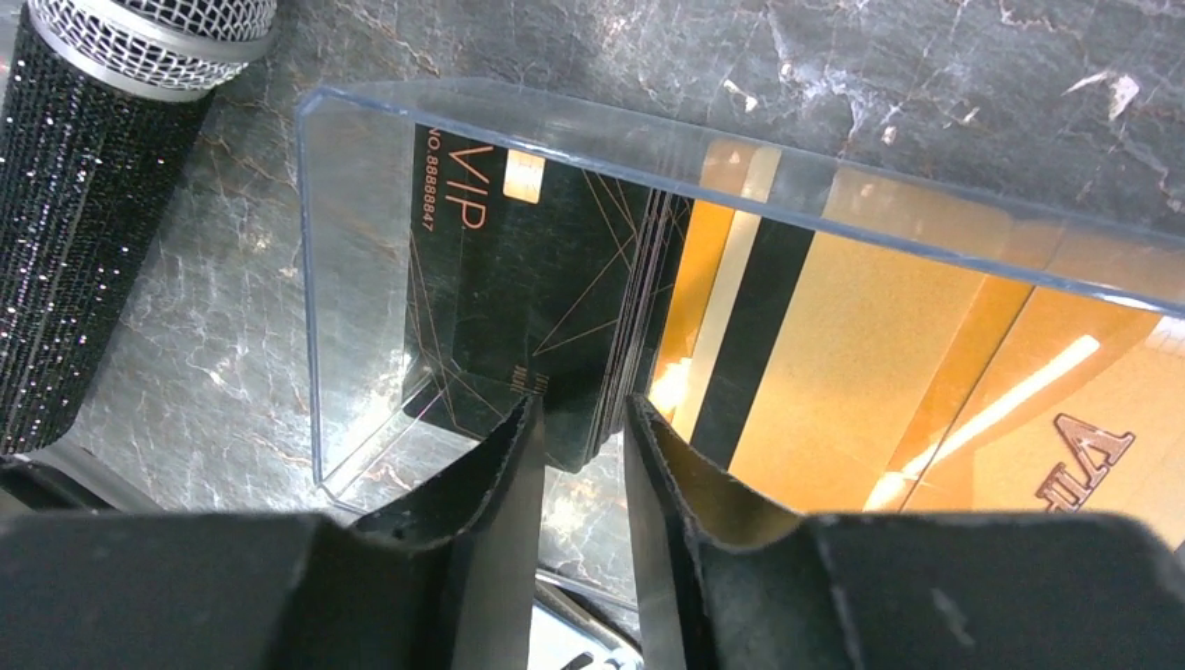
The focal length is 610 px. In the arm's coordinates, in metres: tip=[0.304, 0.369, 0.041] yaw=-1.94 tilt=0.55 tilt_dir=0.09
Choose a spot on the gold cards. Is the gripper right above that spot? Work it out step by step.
Gold cards: pixel (867, 349)
Where the gripper would land: (588, 400)
Gap right in the image ≈ 0.065 m
Gap up in the image ≈ 0.015 m
Image right, in the arm's axes = (cos(yaw), sin(yaw)) = (cos(-1.94), sin(-1.94)) = (-0.361, -0.933)
Image up, in the arm's axes = (-sin(yaw), cos(yaw)) = (0.933, -0.361)
Move = gap right × image right + gap up × image up = 0.065 × (-0.361, -0.933) + 0.015 × (0.933, -0.361) = (-0.009, -0.066) m
Goal = tip + move = (0.304, 0.369) + (-0.009, -0.066) = (0.295, 0.303) m
Distance to move = √((-0.009)² + (-0.066)²) = 0.067 m
Lined up (within 0.02 m)? 0.067 ≥ 0.02, so no
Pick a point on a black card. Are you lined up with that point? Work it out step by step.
Black card: pixel (517, 279)
Where the gripper would land: (588, 400)
Gap right in the image ≈ -0.016 m
Gap up in the image ≈ 0.031 m
Image right, in the arm's axes = (cos(yaw), sin(yaw)) = (cos(-1.94), sin(-1.94)) = (-0.361, -0.933)
Image up, in the arm's axes = (-sin(yaw), cos(yaw)) = (0.933, -0.361)
Move = gap right × image right + gap up × image up = -0.016 × (-0.361, -0.933) + 0.031 × (0.933, -0.361) = (0.035, 0.004) m
Goal = tip + move = (0.304, 0.369) + (0.035, 0.004) = (0.339, 0.373) m
Distance to move = √(0.035² + 0.004²) = 0.035 m
Lined up (within 0.02 m)? 0.035 ≥ 0.02, so no
